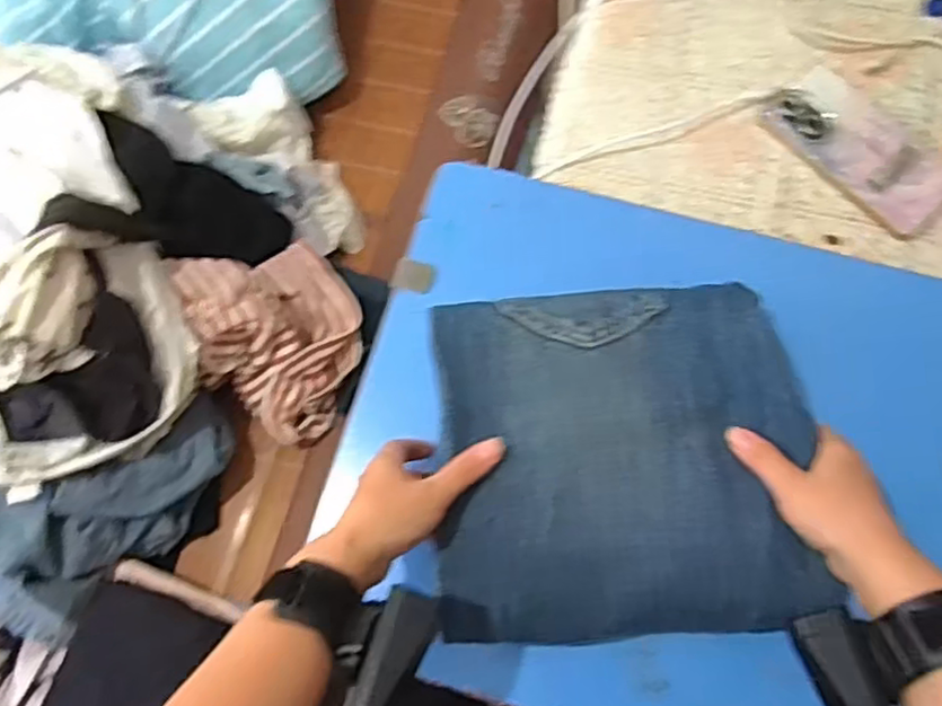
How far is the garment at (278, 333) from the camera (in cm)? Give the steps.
Opposite edges: (295, 242), (295, 447)
Physical span ≈ 23.9 cm
Span in the image = 447 − 242 = 205 px
Focal length ≈ 740 px
Depth = focal length × physical span ÷ span in the image = 740 × 23.9 ÷ 205 = 86.3 cm
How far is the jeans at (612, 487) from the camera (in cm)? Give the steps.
Opposite edges: (436, 583), (842, 586)
Physical span ≈ 27.1 cm
Span in the image = √((842 − 436)² + (586 − 583)²) = 406 px
Depth = focal length × physical span ÷ span in the image = 740 × 27.1 ÷ 406 = 49.4 cm
